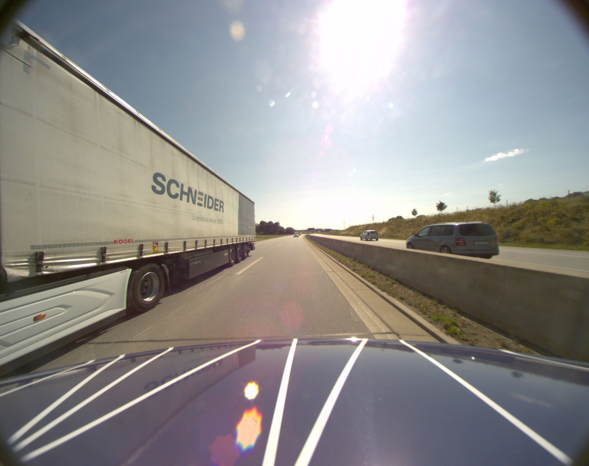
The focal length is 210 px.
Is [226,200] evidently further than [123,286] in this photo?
Yes

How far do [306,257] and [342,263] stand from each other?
3.83 metres

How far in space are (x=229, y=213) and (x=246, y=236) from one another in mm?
3206

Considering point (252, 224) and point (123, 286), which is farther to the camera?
point (252, 224)

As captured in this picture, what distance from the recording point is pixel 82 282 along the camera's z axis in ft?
12.5

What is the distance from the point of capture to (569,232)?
5.12 m

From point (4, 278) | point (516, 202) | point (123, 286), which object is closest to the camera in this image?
point (4, 278)

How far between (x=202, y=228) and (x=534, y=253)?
9.42 m

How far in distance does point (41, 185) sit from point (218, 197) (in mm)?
5953

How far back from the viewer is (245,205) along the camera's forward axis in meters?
12.7

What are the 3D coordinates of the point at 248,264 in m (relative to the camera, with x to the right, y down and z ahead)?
(-2.60, 1.60, 11.40)

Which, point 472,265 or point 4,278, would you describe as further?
point 472,265

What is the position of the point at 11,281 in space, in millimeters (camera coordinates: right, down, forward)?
(-3185, 520, 2316)

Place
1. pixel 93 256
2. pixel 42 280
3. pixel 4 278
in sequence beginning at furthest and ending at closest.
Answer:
1. pixel 93 256
2. pixel 42 280
3. pixel 4 278

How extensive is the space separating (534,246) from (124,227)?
31.2ft

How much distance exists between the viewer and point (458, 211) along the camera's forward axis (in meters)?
29.7

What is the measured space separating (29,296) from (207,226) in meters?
4.59

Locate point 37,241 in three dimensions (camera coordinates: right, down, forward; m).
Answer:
(-3.11, 0.07, 2.49)

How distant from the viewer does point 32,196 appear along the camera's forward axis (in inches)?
96.7

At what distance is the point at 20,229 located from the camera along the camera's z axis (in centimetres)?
234

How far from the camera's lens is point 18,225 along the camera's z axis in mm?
2358

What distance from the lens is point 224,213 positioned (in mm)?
8982

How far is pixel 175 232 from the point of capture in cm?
533
